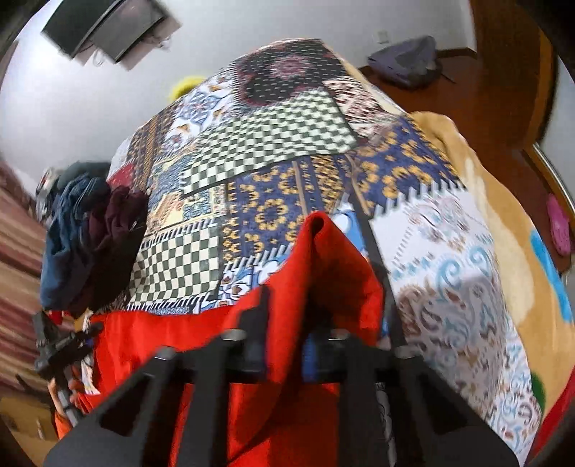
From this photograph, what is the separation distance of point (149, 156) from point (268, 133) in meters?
0.36

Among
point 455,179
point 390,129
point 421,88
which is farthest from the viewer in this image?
point 421,88

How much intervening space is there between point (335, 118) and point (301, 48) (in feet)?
0.98

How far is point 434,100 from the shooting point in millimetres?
770

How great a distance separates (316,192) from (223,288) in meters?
0.15

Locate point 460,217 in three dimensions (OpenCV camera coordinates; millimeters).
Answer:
(124, -14, 115)

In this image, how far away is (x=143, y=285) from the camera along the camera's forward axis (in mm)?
305

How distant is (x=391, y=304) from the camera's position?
0.373 feet

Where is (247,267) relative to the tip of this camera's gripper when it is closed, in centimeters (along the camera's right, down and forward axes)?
(-3.9, -0.3, 11.5)

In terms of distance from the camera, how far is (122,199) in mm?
315

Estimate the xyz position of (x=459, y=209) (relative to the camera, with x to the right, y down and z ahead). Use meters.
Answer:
(0.126, -0.020, 0.118)

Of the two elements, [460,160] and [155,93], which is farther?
[155,93]

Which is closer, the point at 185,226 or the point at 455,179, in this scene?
the point at 455,179

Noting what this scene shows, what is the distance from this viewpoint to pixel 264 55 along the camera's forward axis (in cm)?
42.3

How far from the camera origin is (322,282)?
11.5 centimetres

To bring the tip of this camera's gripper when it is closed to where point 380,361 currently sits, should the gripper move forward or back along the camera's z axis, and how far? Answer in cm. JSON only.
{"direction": "back", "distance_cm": 6.5}

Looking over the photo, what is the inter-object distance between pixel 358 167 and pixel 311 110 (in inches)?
8.01

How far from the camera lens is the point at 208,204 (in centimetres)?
29.4

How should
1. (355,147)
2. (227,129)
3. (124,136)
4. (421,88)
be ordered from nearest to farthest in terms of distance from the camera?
(355,147)
(227,129)
(421,88)
(124,136)

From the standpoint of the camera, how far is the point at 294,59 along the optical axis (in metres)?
0.40

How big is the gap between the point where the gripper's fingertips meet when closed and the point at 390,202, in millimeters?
104

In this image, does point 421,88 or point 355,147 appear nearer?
point 355,147

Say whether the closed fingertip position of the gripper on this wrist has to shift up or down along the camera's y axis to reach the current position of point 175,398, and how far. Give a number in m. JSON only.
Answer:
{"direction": "down", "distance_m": 0.020}

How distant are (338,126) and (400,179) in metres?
0.20

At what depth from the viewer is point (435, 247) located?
0.372ft

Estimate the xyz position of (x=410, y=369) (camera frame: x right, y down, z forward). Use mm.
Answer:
(45, 45, 56)

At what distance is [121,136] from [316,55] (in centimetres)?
139.1
